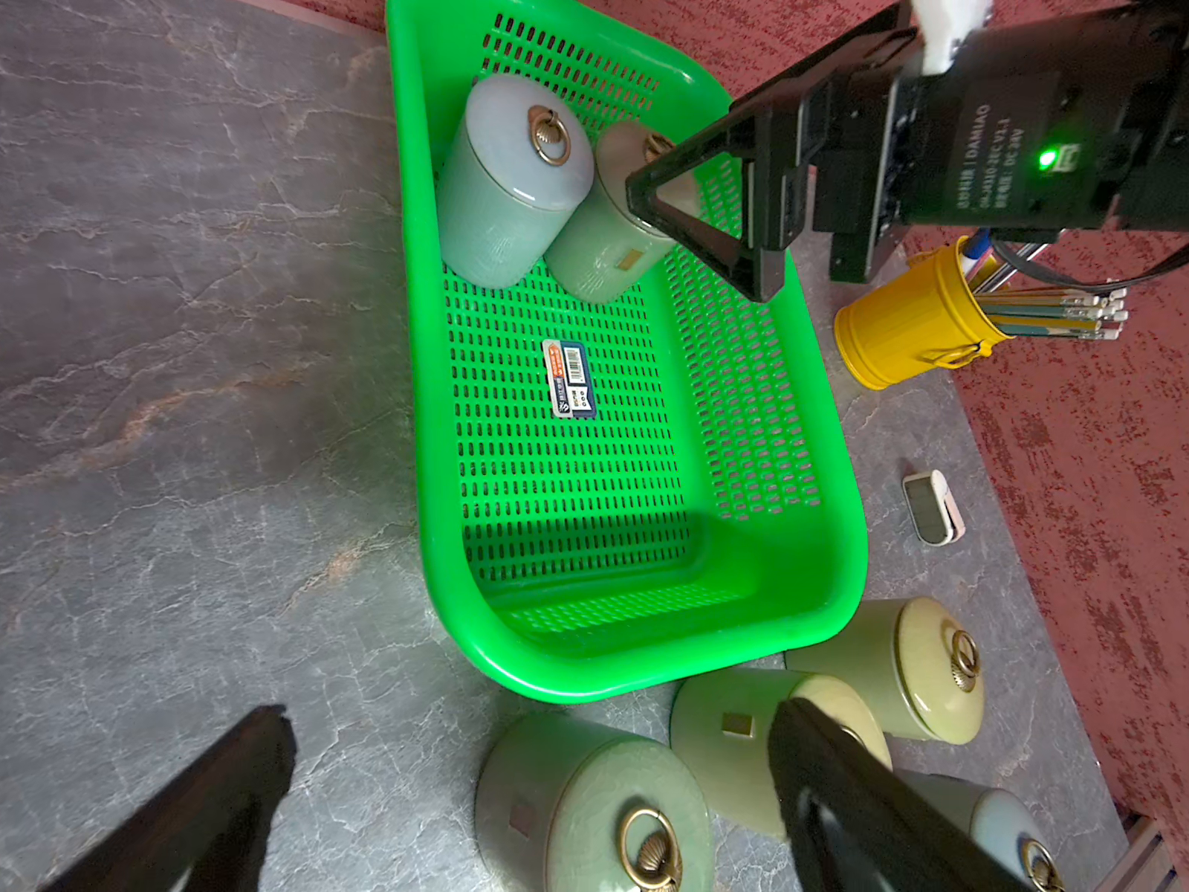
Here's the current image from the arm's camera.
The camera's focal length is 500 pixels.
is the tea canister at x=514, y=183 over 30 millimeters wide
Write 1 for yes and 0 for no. 1
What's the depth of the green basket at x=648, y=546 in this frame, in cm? about 34.2 centimeters
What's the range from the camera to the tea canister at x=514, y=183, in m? about 0.264 meters
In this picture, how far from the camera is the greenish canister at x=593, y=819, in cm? about 18.9 centimeters
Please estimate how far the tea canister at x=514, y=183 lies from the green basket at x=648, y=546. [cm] about 22.7 centimeters
